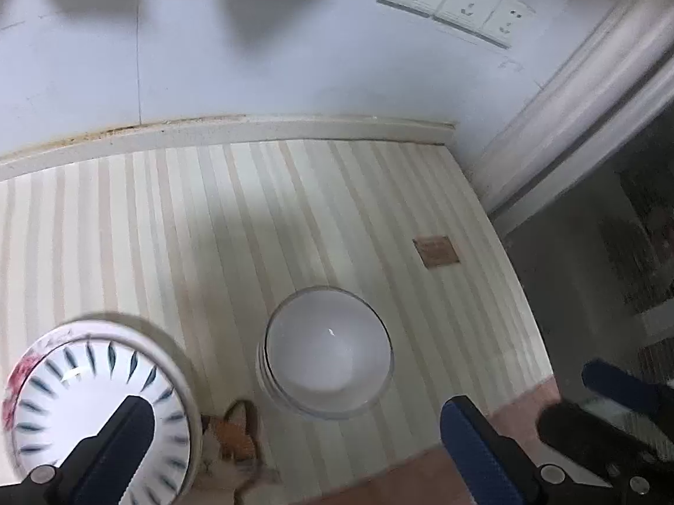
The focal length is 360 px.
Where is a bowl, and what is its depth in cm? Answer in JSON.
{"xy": [327, 350], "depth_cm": 35.5}
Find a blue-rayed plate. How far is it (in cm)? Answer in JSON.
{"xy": [70, 382], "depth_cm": 29.8}
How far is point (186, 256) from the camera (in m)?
0.406
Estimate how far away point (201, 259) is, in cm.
41.0
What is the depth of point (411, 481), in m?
0.371
